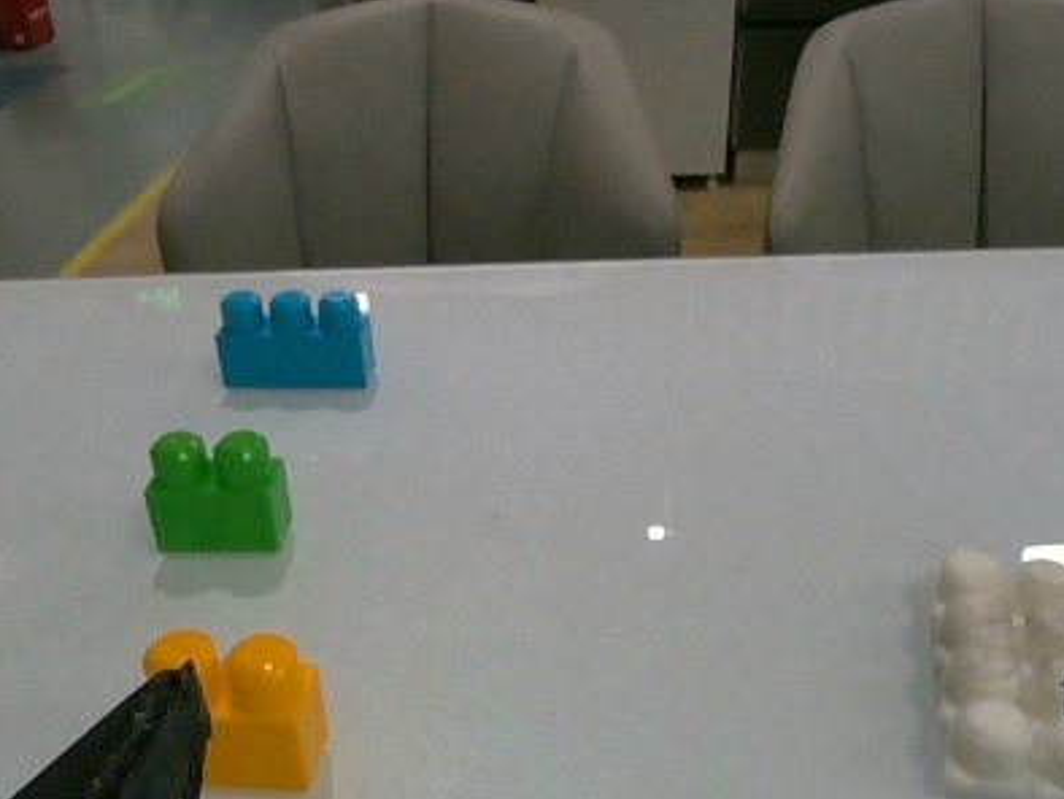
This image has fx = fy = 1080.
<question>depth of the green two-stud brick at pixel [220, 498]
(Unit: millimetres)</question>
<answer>531 millimetres.</answer>
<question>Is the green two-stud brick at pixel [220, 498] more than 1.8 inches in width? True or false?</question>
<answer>True.</answer>
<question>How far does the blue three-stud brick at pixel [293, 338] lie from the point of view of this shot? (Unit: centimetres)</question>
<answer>68.5 centimetres.</answer>
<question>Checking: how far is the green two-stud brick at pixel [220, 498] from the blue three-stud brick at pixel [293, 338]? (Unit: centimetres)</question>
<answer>17.9 centimetres.</answer>
